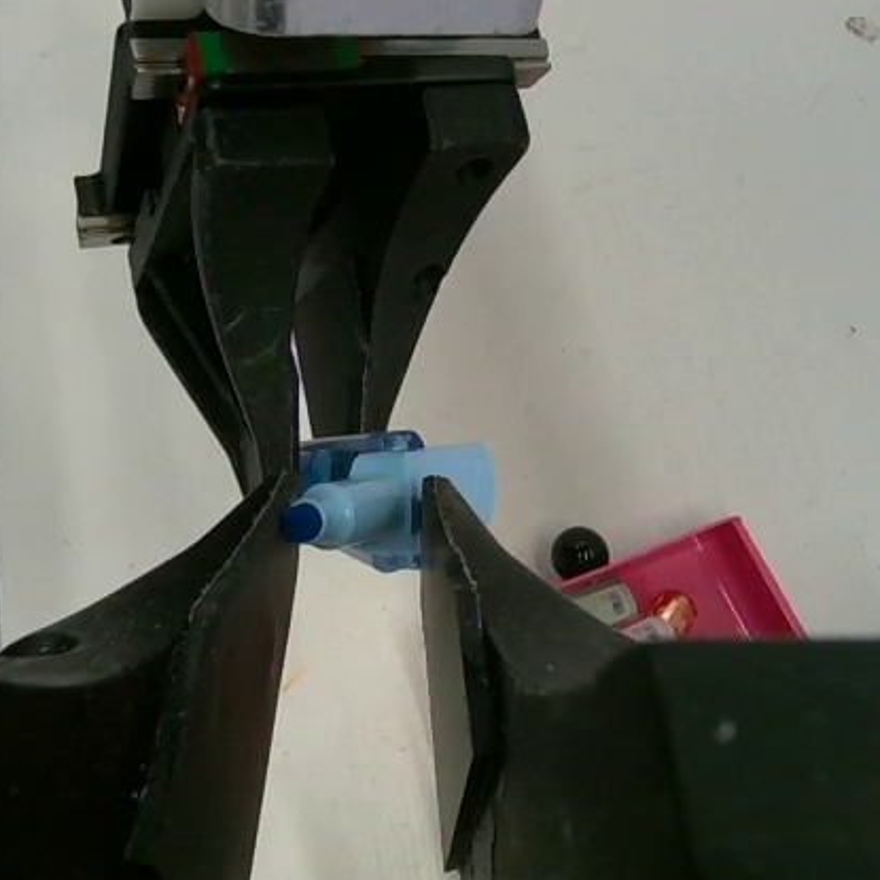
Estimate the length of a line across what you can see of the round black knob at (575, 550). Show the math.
True span ≈ 2.9 cm
Edges: (552, 559), (605, 541)
Span in the image = √((605 − 552)² + (559 − 541)²) = 56 px
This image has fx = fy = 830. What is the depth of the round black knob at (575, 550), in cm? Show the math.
Depth = focal length × true span ÷ span in the image = 830 × 2.9 ÷ 56 = 43.0 cm
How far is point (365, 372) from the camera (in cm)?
18.9
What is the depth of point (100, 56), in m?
0.558
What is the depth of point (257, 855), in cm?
39.7
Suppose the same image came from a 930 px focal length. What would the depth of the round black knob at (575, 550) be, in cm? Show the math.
Depth = focal length × true span ÷ span in the image = 930 × 2.9 ÷ 56 = 48.2 cm
